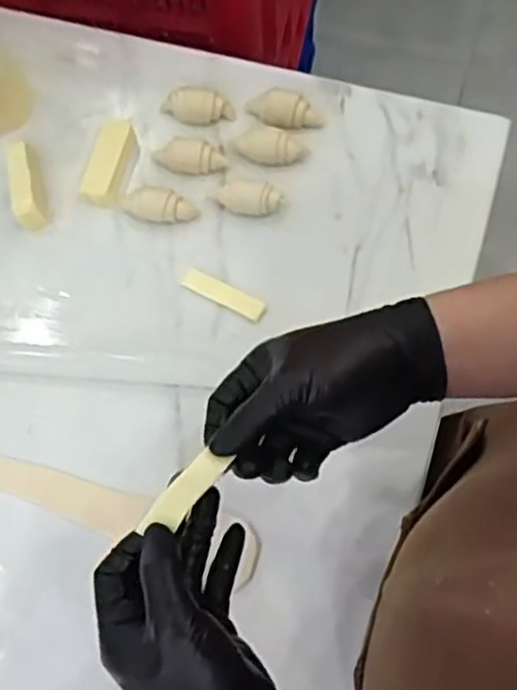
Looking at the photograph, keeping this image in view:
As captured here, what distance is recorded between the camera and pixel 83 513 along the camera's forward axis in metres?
0.570

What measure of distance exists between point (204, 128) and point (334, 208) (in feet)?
0.521

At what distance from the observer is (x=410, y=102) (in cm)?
70.0

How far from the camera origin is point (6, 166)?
670mm

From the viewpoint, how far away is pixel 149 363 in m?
0.606

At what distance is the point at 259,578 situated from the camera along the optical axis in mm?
544

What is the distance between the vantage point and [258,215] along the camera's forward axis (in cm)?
64.9

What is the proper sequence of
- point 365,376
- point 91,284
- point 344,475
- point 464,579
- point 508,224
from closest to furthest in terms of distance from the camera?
point 464,579
point 365,376
point 344,475
point 91,284
point 508,224

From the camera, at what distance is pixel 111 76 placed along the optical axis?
0.750m

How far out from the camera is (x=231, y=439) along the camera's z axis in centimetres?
40.8

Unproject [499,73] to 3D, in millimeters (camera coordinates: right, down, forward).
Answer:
(651, -728, 1973)

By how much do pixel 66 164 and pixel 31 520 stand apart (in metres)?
0.351

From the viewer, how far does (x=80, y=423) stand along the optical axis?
597 mm

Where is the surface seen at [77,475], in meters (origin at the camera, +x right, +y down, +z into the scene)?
(-0.151, 0.109, 0.583)

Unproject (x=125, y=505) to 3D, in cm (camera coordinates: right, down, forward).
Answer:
(-10.9, 13.1, 56.9)

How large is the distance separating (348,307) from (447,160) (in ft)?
0.569

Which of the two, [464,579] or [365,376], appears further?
[365,376]

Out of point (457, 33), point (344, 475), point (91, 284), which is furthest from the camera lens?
point (457, 33)

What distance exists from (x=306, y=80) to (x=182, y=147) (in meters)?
0.150

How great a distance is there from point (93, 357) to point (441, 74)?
169.5 centimetres

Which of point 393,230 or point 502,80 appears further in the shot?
point 502,80

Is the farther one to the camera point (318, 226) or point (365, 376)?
point (318, 226)

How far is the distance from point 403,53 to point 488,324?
5.737 ft
